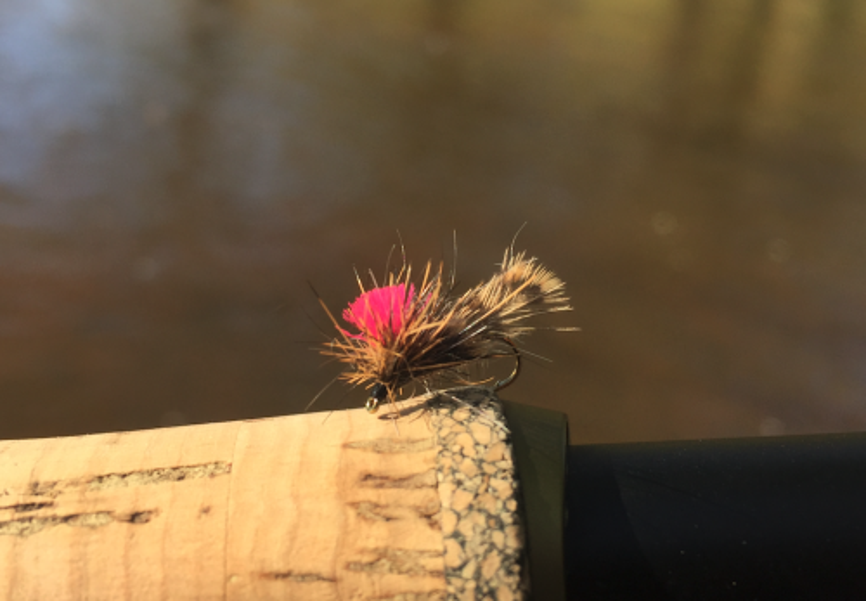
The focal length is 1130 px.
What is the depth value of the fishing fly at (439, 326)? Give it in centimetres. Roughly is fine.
The fishing fly at (439, 326) sits about 8 cm away.
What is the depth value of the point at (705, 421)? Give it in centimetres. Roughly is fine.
The point at (705, 421) sits about 10 cm away.
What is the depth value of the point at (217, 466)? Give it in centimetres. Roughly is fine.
The point at (217, 466) sits about 7 cm away.
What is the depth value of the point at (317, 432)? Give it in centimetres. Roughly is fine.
The point at (317, 432) sits about 7 cm away.
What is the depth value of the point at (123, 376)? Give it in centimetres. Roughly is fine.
The point at (123, 376) sits about 10 cm away.
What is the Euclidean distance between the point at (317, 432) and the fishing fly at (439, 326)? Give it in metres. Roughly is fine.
Around 0.01 m.
